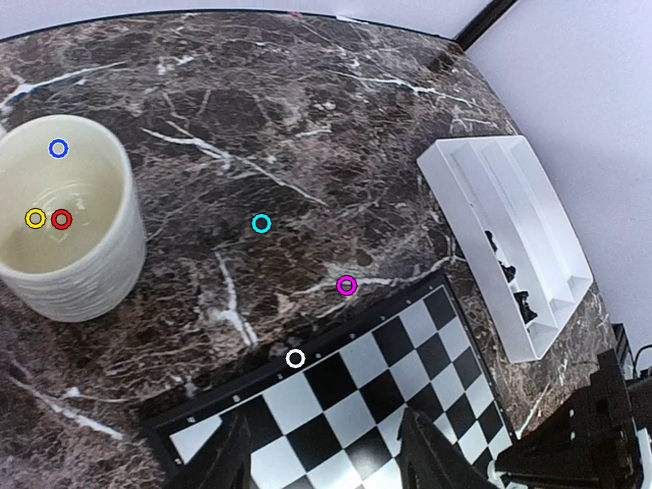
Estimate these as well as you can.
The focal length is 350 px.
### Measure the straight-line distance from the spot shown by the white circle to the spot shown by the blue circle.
19.7 cm

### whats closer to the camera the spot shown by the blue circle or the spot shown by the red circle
the spot shown by the blue circle

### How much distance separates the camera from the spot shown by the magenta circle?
28.3 cm

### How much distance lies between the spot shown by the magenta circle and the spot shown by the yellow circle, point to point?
24.1 cm

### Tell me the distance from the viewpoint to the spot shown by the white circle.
22.6 cm

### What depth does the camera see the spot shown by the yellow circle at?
17.9 cm

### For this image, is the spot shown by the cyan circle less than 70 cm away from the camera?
yes

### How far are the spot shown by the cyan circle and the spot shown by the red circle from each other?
15.1 cm

